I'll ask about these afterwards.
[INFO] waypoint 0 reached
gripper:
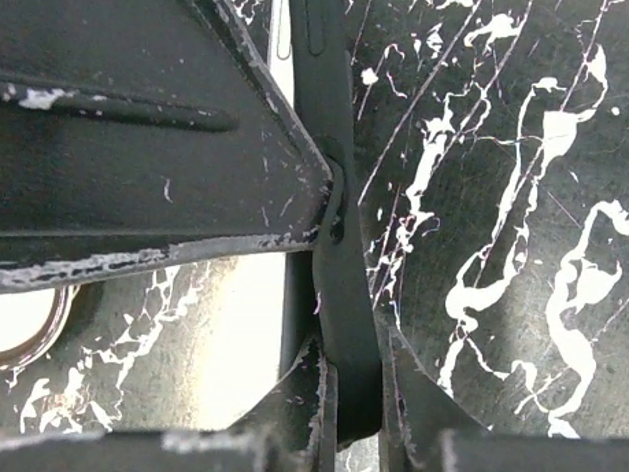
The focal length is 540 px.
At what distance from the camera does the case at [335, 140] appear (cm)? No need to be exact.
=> 11 cm.
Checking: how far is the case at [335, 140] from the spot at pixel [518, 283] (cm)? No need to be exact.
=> 14 cm.
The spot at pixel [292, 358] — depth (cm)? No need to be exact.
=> 12 cm.
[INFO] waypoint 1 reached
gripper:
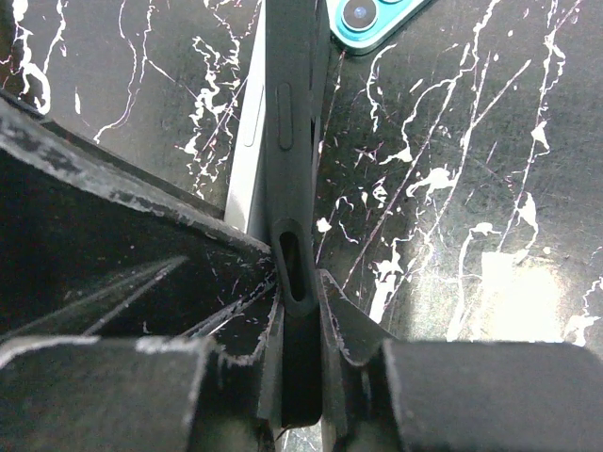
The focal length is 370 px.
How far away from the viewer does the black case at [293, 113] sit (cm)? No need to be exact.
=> 10 cm.
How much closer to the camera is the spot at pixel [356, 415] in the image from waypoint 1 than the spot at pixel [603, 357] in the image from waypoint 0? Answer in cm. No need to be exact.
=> 15 cm.
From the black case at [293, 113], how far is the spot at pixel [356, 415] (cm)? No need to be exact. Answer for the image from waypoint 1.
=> 7 cm.
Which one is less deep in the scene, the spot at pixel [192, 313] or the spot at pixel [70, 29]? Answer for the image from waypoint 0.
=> The spot at pixel [70, 29].
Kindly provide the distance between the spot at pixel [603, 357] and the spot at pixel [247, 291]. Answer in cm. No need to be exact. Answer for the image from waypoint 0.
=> 15 cm.
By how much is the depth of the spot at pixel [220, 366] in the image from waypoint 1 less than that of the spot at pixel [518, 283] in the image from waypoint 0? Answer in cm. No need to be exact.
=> 17 cm.
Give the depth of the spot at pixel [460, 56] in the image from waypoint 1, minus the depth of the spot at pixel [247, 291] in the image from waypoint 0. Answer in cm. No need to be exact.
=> -8 cm.
